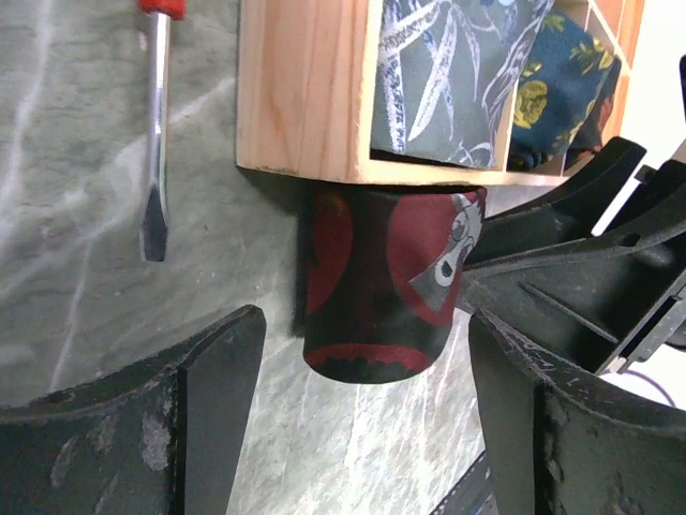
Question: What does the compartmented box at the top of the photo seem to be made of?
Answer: It seems to be made of light-coloured wood.

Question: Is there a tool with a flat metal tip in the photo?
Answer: Yes, there is.

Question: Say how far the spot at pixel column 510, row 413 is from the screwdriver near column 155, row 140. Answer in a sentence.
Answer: Measured in 3D, the distance from the spot at pixel column 510, row 413 to the screwdriver near column 155, row 140 is 109 millimetres.

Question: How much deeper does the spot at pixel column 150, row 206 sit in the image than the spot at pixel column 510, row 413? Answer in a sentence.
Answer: Subtracting the depth of the spot at pixel column 510, row 413 from that of the spot at pixel column 150, row 206 gives 35 millimetres.

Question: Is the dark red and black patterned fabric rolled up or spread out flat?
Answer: It is rolled up.

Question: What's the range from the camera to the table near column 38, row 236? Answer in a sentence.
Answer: Looking through the camera, the table near column 38, row 236 is about 116 millimetres away.

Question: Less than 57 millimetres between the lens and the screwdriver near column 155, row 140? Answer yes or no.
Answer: No

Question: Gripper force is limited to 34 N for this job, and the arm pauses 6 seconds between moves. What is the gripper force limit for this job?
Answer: 34 N

